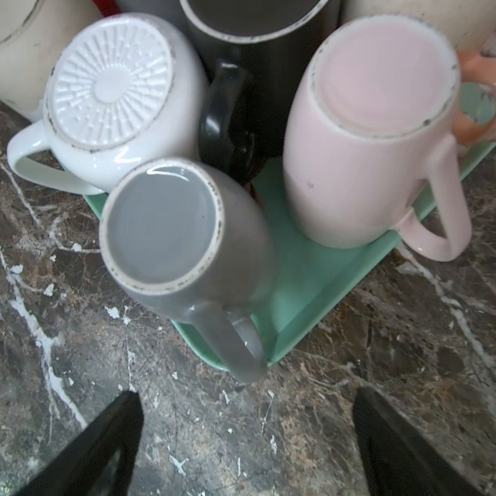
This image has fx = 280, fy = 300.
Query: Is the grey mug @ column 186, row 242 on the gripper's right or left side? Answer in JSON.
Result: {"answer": "left"}
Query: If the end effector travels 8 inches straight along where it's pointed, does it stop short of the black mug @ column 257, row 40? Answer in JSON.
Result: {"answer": false}
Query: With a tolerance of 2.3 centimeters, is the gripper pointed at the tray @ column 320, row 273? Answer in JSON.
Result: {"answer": false}
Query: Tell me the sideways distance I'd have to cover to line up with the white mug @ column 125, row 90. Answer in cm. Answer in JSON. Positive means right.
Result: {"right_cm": -6.1}
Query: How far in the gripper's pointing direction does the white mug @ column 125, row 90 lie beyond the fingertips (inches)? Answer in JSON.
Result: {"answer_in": 3.9}
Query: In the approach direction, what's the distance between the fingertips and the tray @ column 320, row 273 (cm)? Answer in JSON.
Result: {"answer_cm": 10.3}
